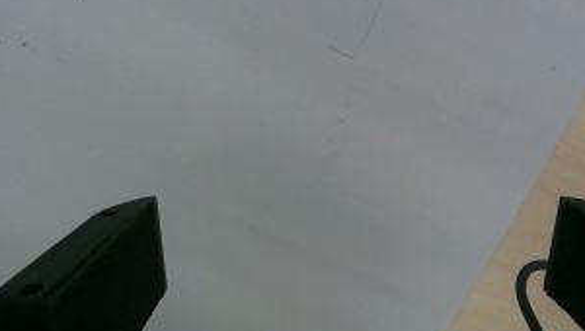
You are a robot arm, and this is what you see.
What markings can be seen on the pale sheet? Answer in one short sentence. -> It has a few thin, faint dark lines near the top and some small dark specks.
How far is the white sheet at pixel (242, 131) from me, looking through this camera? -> 10.8 in
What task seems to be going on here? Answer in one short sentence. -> No clear task can be seen, as the gripper is just over a mostly bare surface with nothing in its grasp.
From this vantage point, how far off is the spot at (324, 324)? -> 11.7 in
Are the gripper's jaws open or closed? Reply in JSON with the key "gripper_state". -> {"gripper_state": "open"}
